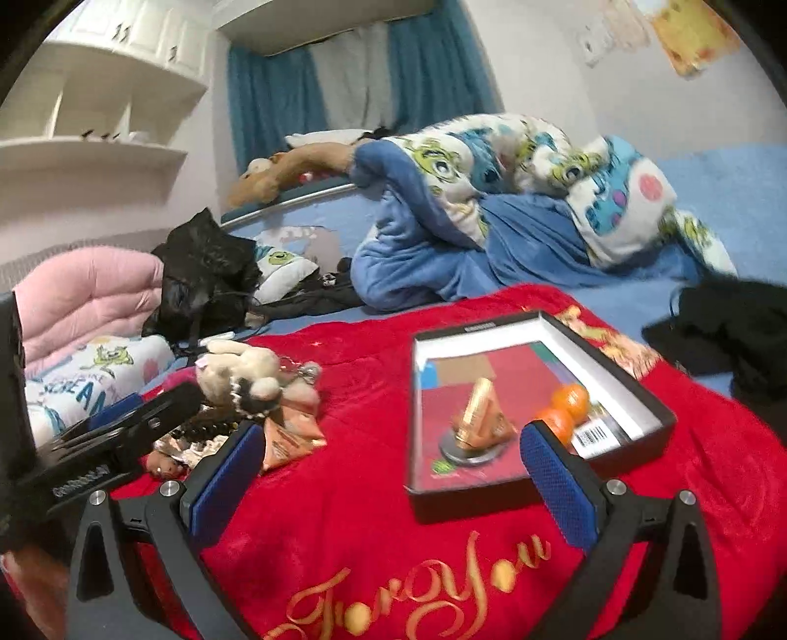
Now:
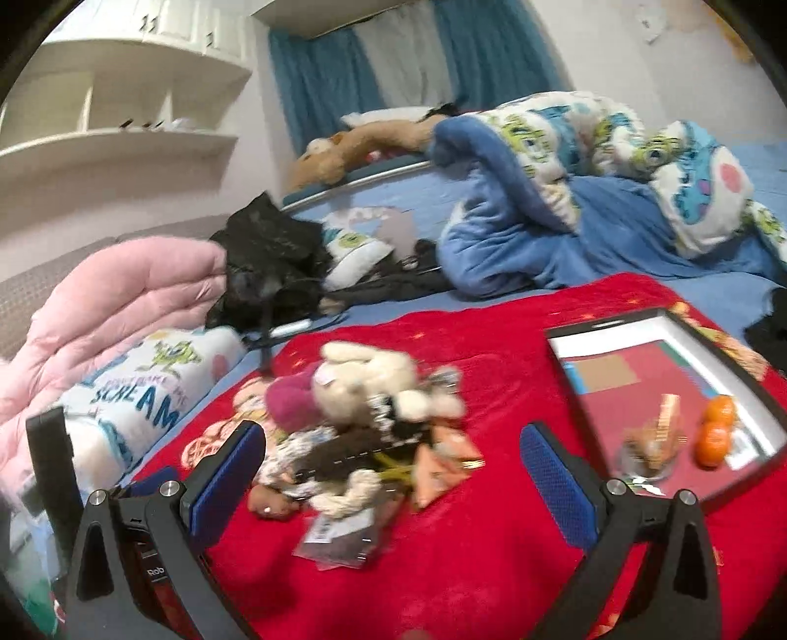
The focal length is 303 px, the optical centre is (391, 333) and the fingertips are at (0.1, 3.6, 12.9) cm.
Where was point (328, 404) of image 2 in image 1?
[204, 385]
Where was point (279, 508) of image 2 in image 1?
[167, 468]
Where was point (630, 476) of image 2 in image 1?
[449, 458]
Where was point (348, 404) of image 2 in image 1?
[217, 385]
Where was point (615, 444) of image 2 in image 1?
[440, 430]
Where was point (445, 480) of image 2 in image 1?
[285, 450]
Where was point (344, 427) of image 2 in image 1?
[218, 405]
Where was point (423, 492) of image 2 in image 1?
[266, 457]
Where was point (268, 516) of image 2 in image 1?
[159, 475]
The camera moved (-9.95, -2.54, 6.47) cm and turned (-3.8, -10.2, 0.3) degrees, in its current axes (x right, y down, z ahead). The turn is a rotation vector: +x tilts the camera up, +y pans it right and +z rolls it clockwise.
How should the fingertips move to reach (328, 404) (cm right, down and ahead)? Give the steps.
In image 1: (204, 385)
Lens distortion: too large to triangulate
Depth ≈ 26.2 cm
Right of the camera ≈ -5.6 cm
Down from the camera ≈ 6.4 cm
From the fingertips = (right, down, depth) - fingertips = (-5.6, 6.4, 26.2) - (0.1, 3.6, 12.9) = (-5.7, 2.8, 13.3) cm
Is that point where the fingertips would close? no
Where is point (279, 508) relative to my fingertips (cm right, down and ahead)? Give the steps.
In image 1: (167, 468)
Lens distortion: too large to triangulate
Depth ≈ 23.0 cm
Right of the camera ≈ -10.3 cm
Down from the camera ≈ 16.0 cm
From the fingertips = (right, down, depth) - fingertips = (-10.3, 16.0, 23.0) - (0.1, 3.6, 12.9) = (-10.4, 12.4, 10.1) cm
Is that point where the fingertips would close? no
